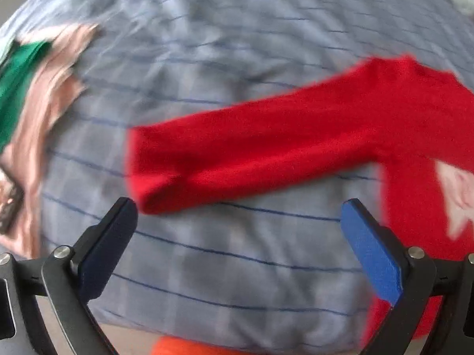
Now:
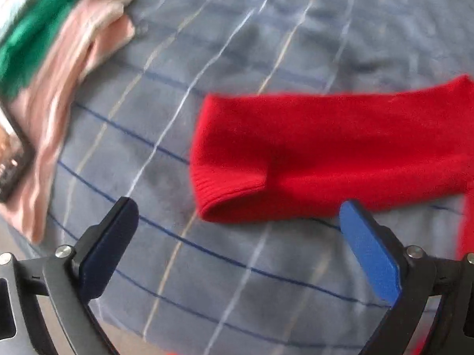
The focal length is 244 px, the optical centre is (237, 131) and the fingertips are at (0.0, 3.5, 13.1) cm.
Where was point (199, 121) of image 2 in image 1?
[130, 147]
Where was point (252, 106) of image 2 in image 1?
[165, 129]
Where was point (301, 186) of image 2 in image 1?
[206, 180]
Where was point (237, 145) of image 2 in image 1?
[157, 159]
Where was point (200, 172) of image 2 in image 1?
[135, 182]
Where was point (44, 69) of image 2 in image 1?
[20, 126]
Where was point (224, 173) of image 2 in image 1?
[150, 179]
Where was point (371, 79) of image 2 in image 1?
[265, 86]
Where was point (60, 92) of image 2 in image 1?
[35, 143]
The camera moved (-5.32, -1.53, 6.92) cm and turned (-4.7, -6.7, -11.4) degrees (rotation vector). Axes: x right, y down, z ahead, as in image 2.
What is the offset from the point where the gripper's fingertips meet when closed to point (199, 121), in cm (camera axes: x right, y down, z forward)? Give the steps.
Match in image 1: (130, 147)
Lens distortion: too large to triangulate
Depth by eye ≈ 16.8 cm
Right of the camera = (x − centre x) × depth ÷ focal length = (199 − 237) × 16.8 ÷ 244 = -2.6 cm
Down from the camera = (y − centre y) × depth ÷ focal length = (121 − 131) × 16.8 ÷ 244 = -0.7 cm
Offset = (right, down, depth) − fingertips = (-2.6, -0.7, 16.8) − (0.0, 3.5, 13.1) = (-2.6, -4.2, 3.7) cm
Between the fingers? no
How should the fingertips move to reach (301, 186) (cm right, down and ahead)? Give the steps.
Match in image 1: (206, 180)
Lens distortion: small
Without the rotation = (206, 180) rotated by (4.7, 6.7, 11.4) degrees = (228, 155)
Parallax in x = 228 − 301 = -73 px
Pixels from centre = 228 − 237 = -9 px
Depth = (focal length × move right − pixels from centre × move ahead) ÷ parallax = (244 × (-5.32) − (-9) × 6.92) ÷ (-73) = (-1298.08 − (-62.28)) ÷ (-73) = -1235.8 ÷ (-73) = 16.9 cm
Right of the camera ≈ 4.7 cm
Down from the camera ≈ 4.0 cm
Offset = (right, down, depth) − fingertips = (4.7, 4.0, 16.9) − (0.0, 3.5, 13.1) = (4.7, 0.5, 3.8) cm
Between the fingers? no
